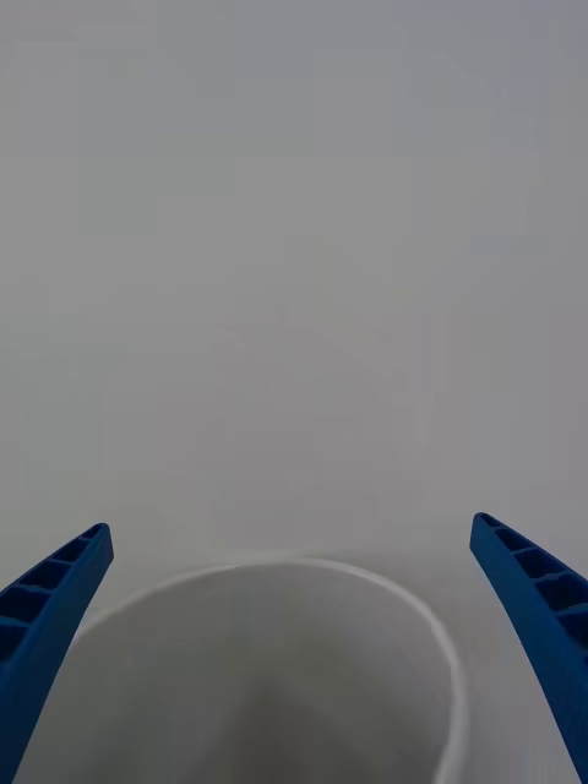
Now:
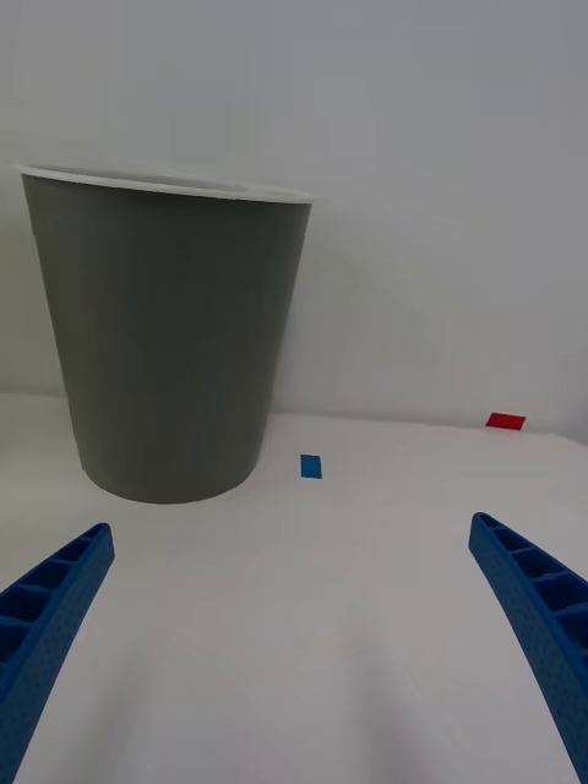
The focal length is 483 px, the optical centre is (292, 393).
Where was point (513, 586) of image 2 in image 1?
on the gripper
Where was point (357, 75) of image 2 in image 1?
[468, 392]
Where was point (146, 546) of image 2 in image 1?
out of view
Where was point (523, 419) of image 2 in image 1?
out of view
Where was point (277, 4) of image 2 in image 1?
[333, 341]
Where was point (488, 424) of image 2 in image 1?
out of view
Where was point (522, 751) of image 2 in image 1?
out of view
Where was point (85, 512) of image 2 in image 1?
out of view
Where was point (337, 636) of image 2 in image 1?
out of view
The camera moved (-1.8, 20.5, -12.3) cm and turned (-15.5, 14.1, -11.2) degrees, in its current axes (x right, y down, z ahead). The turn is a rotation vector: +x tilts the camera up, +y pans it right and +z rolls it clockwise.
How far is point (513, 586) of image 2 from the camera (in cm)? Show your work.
In image 1: it moves with the camera, so can't triangulate
Estimated depth: about 12.0 cm
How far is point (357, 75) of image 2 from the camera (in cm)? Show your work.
In image 1: (468, 392)
Lens distortion: small
With the camera's turn undone = (468, 392) rotated by (15.5, -14.1, 11.2) degrees = (355, 285)
Shift in y = 285 - 75 = 210 px
Pixels from centre = 285 - 393 = -108 px
Depth = (focal length * move down - pixels from centre * move ahead) / shift = (483 * 20.5 - (-108) * (-12.3)) / 210 = (9901.5 - 1328.4) / 210 = 8573.1 / 210 = 40.8 cm
